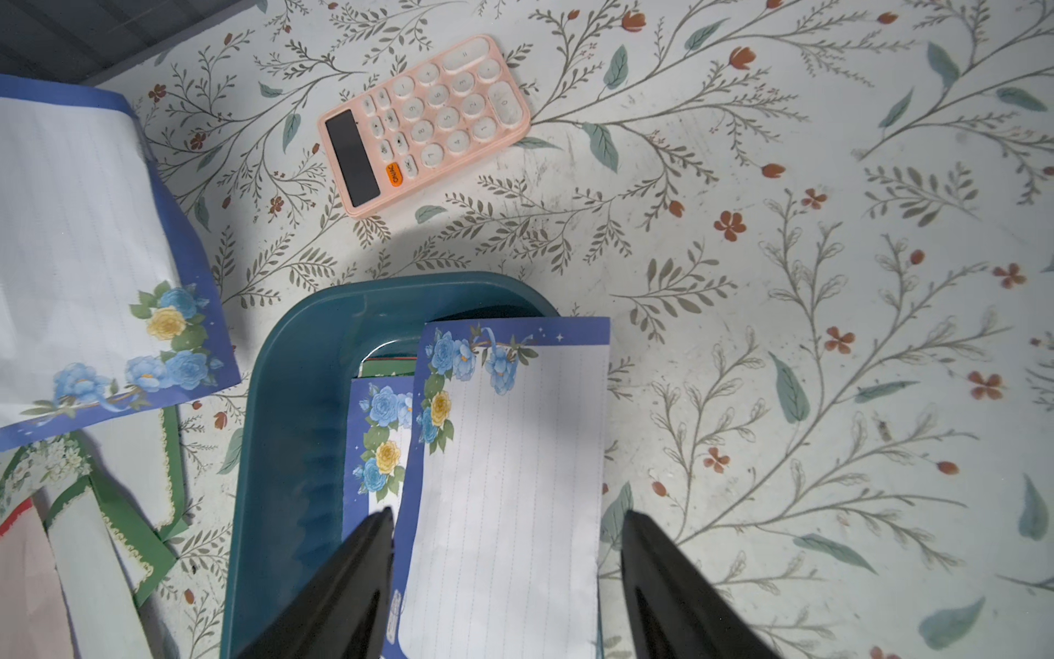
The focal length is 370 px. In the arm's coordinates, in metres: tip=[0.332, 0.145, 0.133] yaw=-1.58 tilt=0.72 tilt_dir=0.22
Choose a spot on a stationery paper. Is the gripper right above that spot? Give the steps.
Stationery paper: pixel (499, 513)
Going straight down, the gripper lands at: (543, 488)
Offset right in the picture ≈ -0.022 m
Offset up in the picture ≈ -0.013 m
Picture right, in the arm's axes = (cos(yaw), sin(yaw)) = (cos(-1.58), sin(-1.58)) = (-0.009, -1.000)
Picture up, in the arm's axes = (-sin(yaw), cos(yaw)) = (1.000, -0.009)
Move = offset right × picture right + offset up × picture up = -0.022 × (-0.009, -1.000) + (-0.013) × (1.000, -0.009) = (-0.013, 0.022) m
Target = tip + move = (0.332, 0.145) + (-0.013, 0.022) = (0.319, 0.167) m
Distance to move = √((-0.013)² + 0.022²) = 0.026 m
Lined up (within 0.02 m)? 0.026 ≥ 0.02, so no
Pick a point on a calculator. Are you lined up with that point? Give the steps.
Calculator: pixel (448, 113)
Going straight down, the gripper lands at: (543, 488)
Offset right in the picture ≈ -0.068 m
Offset up in the picture ≈ 0.217 m
Picture right, in the arm's axes = (cos(yaw), sin(yaw)) = (cos(-1.58), sin(-1.58)) = (-0.009, -1.000)
Picture up, in the arm's axes = (-sin(yaw), cos(yaw)) = (1.000, -0.009)
Move = offset right × picture right + offset up × picture up = -0.068 × (-0.009, -1.000) + 0.217 × (1.000, -0.009) = (0.218, 0.066) m
Target = tip + move = (0.332, 0.145) + (0.218, 0.066) = (0.550, 0.211) m
Distance to move = √(0.218² + 0.066²) = 0.228 m
Lined up (within 0.02 m)? 0.228 ≥ 0.02, so no
